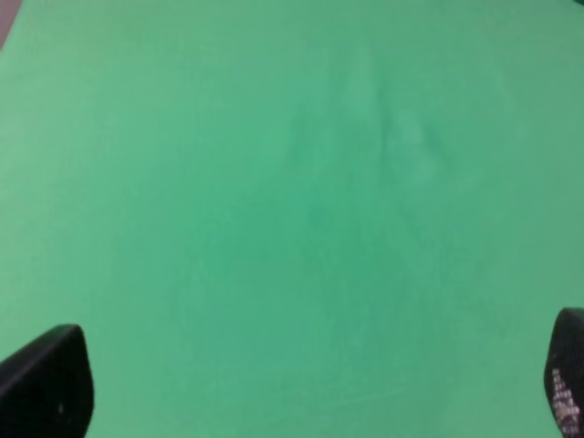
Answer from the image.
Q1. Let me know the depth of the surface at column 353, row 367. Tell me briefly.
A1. About 342 millimeters.

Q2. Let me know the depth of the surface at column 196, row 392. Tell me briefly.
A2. About 335 millimeters.

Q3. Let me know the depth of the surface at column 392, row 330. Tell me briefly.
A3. About 356 millimeters.

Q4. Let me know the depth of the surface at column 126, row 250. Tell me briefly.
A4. About 395 millimeters.

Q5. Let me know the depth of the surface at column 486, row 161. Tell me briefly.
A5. About 435 millimeters.

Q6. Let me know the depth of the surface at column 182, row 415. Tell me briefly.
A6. About 327 millimeters.

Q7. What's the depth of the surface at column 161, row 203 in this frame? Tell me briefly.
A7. Approximately 416 millimeters.

